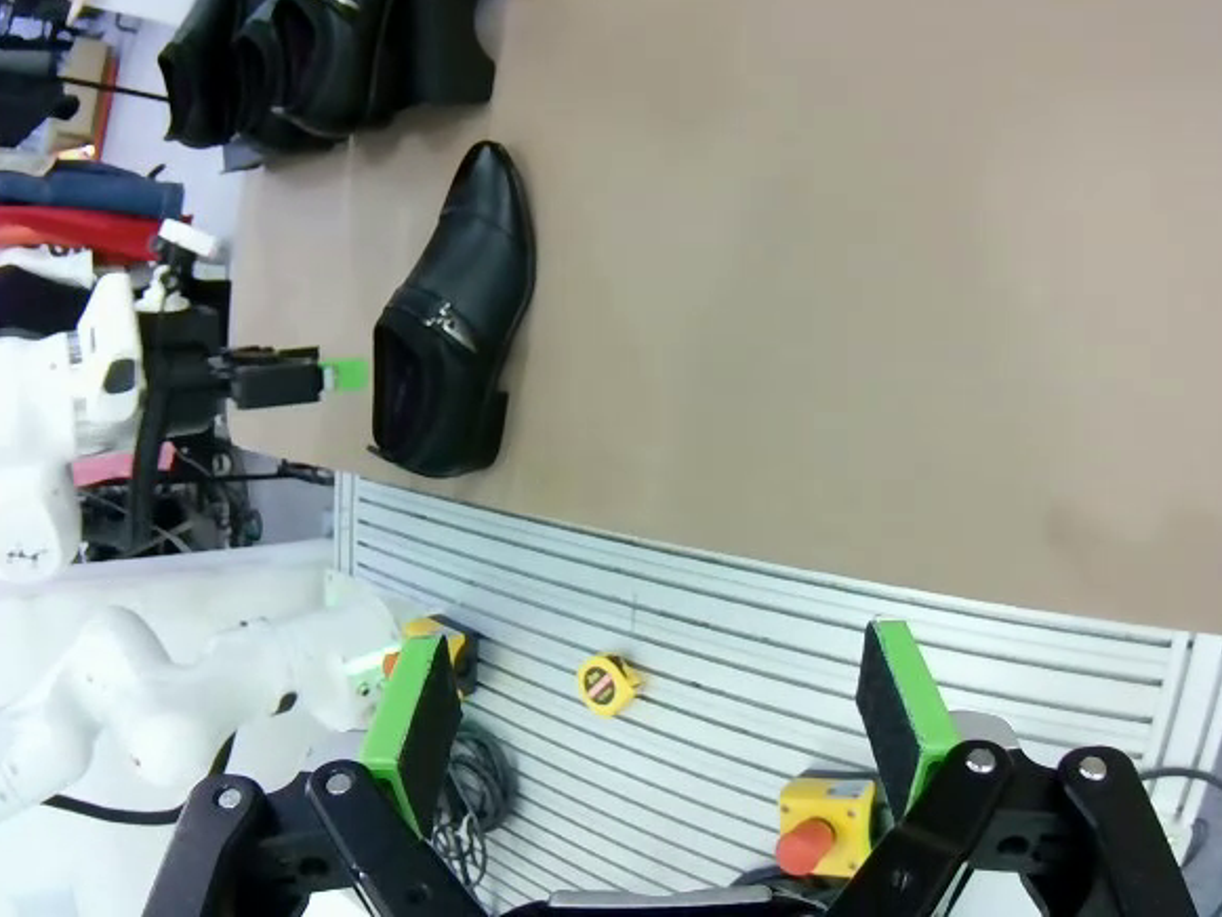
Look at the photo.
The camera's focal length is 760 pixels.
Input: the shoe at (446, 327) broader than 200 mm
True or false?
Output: false
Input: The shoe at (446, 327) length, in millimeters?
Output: about 269 mm
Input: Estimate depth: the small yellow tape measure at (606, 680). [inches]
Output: about 28.1 in
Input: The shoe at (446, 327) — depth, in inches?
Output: about 21.6 in
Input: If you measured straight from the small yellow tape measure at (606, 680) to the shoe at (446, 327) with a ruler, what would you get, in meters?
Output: about 0.377 m
